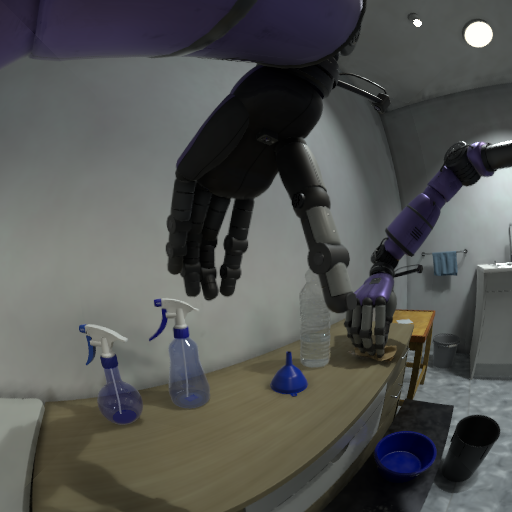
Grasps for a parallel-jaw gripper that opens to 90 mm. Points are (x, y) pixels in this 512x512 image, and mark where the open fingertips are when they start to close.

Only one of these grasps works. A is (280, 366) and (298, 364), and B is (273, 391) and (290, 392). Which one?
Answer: A

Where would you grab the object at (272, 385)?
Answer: [[278, 367], [299, 365]]

